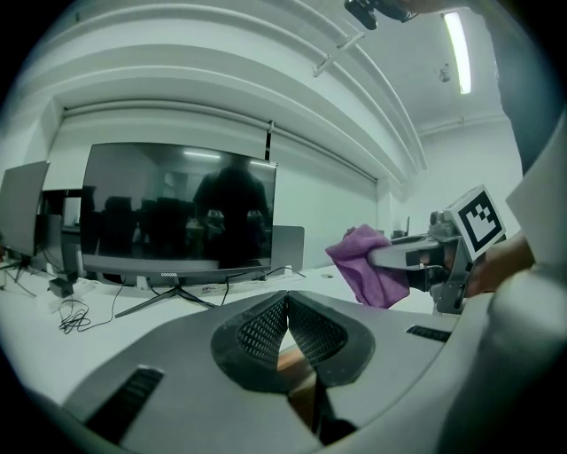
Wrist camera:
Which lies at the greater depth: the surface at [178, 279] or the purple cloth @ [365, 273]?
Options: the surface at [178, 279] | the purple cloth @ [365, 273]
the surface at [178, 279]
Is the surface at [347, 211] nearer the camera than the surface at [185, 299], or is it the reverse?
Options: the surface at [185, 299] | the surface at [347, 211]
the surface at [185, 299]
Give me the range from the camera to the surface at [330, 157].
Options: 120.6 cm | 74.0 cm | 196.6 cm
120.6 cm
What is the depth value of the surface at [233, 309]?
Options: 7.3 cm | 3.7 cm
7.3 cm
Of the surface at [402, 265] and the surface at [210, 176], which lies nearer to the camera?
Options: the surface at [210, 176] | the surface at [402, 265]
the surface at [402, 265]
